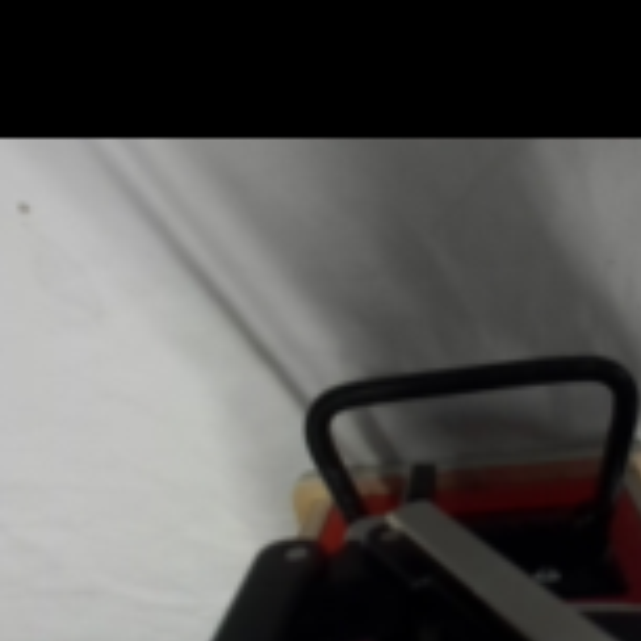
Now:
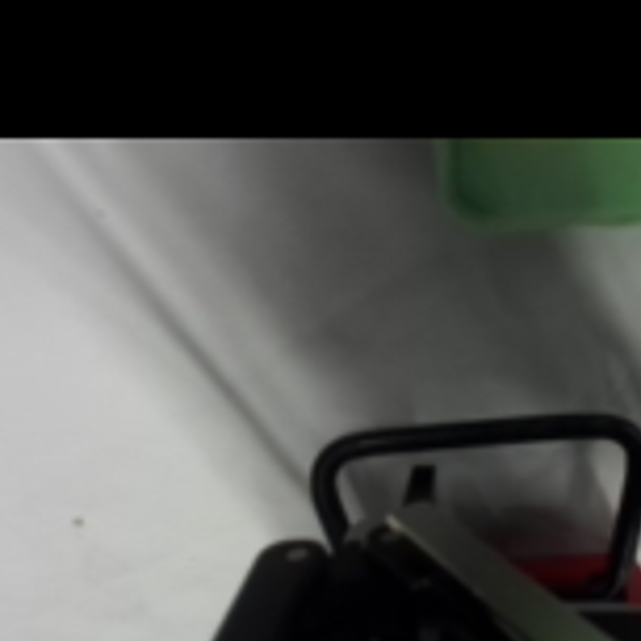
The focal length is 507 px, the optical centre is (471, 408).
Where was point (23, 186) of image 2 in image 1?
out of view
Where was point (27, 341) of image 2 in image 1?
out of view
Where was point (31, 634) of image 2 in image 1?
out of view
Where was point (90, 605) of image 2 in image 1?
[45, 312]
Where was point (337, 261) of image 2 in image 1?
out of view
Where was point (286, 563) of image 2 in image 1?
on the gripper
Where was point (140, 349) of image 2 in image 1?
out of view
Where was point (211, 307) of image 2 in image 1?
out of view
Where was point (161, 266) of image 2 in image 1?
out of view
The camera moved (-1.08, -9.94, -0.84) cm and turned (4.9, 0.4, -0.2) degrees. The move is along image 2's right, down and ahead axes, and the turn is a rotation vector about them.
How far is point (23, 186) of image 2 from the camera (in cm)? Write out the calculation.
In image 1: out of view, so can't triangulate
Estimated depth ≈ 15.6 cm
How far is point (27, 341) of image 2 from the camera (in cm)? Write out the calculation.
In image 1: out of view, so can't triangulate
Estimated depth ≈ 17.0 cm
